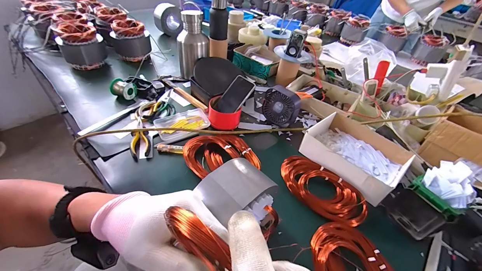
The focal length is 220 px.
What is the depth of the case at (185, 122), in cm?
67.6
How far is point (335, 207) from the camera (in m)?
0.523
